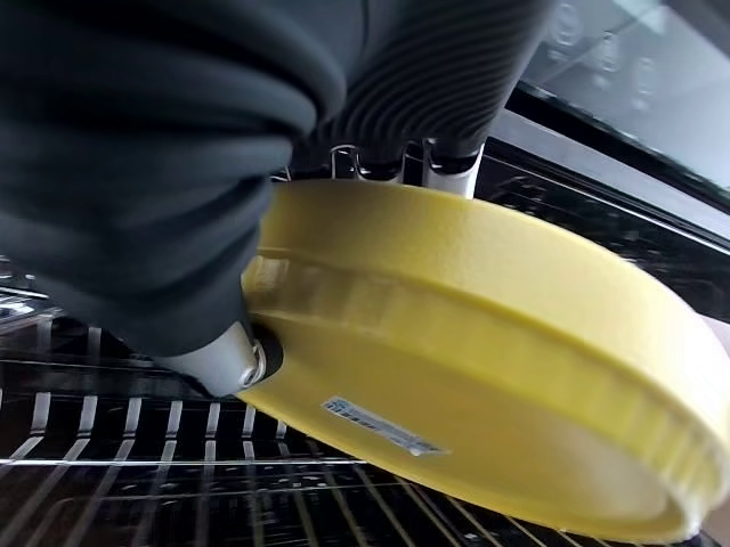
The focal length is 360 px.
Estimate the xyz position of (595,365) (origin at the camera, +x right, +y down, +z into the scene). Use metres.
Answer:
(0.058, 0.017, 0.084)

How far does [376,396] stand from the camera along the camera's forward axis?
0.142 metres

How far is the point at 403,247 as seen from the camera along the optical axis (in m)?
0.090

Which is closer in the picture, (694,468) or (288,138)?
(288,138)

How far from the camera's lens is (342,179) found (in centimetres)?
10.5

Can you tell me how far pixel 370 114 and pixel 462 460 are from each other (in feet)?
0.550

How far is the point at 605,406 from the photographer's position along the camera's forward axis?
0.085 m

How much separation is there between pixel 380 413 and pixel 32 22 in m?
0.157

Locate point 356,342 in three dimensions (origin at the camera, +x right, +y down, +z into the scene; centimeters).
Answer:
(0.2, 1.4, 9.6)

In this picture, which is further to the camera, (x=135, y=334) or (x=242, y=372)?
(x=242, y=372)

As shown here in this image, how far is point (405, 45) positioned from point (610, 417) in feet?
0.306

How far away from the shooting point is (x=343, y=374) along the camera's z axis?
0.434 ft

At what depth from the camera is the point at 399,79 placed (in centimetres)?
7.6

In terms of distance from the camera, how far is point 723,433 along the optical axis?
84 millimetres

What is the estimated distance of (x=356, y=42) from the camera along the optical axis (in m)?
0.063

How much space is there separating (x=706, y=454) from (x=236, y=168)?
124mm

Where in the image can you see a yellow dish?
(479, 376)

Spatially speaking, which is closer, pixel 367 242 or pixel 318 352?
pixel 367 242
